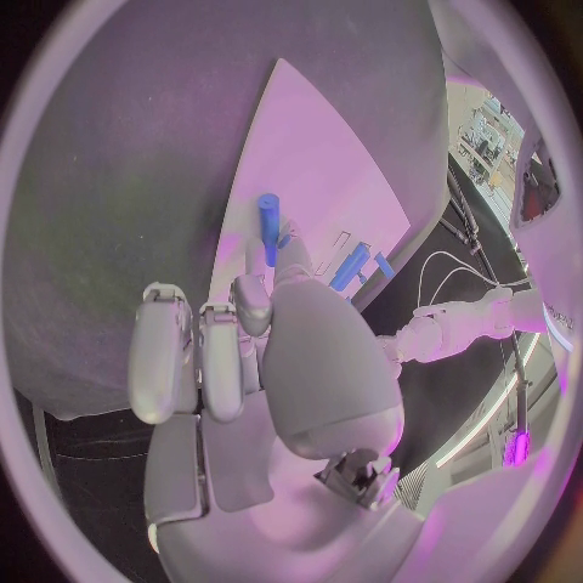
Question: Looking at this photo, what's the depth of the small blue peg near (267, 220)? Tell me briefly.
Answer: Roughly 10.4 cm.

Question: What depth would a depth sensor at the camera report for the spot at pixel (264, 197)? Tell me briefly.
Answer: Maybe 10.1 cm.

Question: Tell me the distance between the camera and the spot at pixel (326, 119). Tell me briefly.
Answer: Maybe 8.3 cm.

Question: Please report the distance between the lens and the spot at pixel (196, 226). Tell me briefly.
Answer: Close to 9.5 cm.

Question: In terms of depth, which comes first from the camera: the spot at pixel (169, 196) or the spot at pixel (316, 175)? Answer in a sentence.
Answer: The spot at pixel (169, 196) is closest.

Question: Who's closer to the camera, the spot at pixel (151, 227) or the spot at pixel (341, 179)? Answer in a sentence.
Answer: The spot at pixel (151, 227) is in front.

